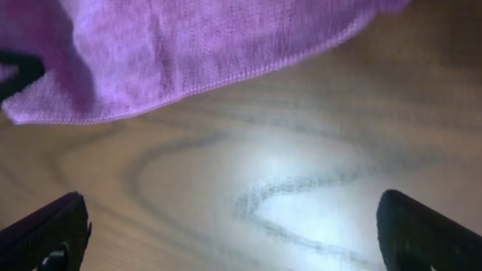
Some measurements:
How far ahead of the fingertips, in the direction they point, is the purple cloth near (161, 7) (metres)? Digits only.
0.142
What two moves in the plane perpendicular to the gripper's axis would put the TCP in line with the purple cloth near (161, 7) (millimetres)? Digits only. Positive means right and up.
-42, 37
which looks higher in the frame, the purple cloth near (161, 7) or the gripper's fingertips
the purple cloth near (161, 7)
